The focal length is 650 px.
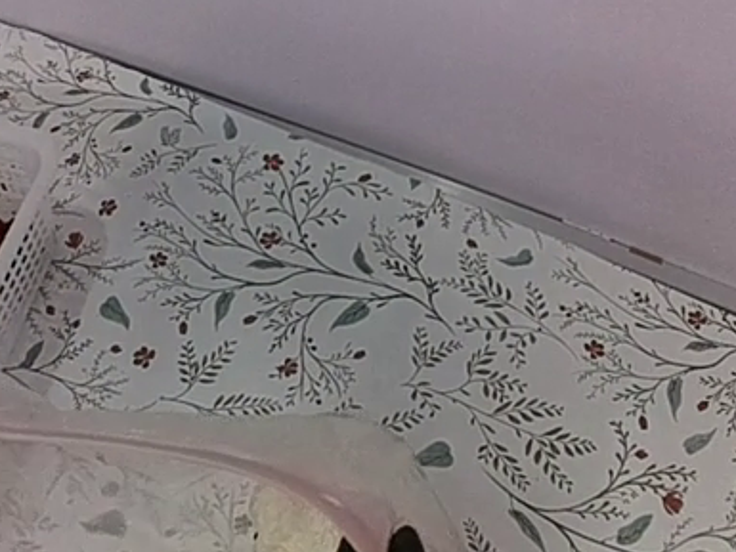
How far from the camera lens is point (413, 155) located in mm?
543

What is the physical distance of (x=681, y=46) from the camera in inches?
13.44

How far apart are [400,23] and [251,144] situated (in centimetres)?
18.1

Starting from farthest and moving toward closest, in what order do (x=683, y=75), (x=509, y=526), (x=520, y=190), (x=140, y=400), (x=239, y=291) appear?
(x=520, y=190) → (x=239, y=291) → (x=140, y=400) → (x=509, y=526) → (x=683, y=75)

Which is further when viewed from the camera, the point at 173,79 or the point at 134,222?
the point at 173,79

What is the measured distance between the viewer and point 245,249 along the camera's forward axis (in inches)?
19.64

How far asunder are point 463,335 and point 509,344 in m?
0.034

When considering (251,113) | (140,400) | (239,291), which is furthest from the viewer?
(251,113)

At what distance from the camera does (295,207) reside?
51.6 centimetres

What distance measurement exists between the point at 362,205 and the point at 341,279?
0.224 feet

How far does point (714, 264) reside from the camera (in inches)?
19.05

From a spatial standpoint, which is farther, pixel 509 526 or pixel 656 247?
pixel 656 247

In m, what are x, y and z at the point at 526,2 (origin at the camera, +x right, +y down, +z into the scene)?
(0.098, -0.167, 0.369)

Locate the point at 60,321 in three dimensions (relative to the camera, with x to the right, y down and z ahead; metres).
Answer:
(-0.239, 0.039, 0.469)

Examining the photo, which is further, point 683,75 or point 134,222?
point 134,222

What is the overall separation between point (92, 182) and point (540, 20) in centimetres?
39.0

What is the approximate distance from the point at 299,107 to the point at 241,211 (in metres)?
0.112

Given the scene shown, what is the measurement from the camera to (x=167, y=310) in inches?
18.70

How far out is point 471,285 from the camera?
1.585 ft

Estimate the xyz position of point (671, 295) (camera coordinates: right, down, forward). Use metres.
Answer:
(0.238, 0.018, 0.475)

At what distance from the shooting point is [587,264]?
1.603 ft

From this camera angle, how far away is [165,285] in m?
0.484

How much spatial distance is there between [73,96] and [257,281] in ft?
0.947
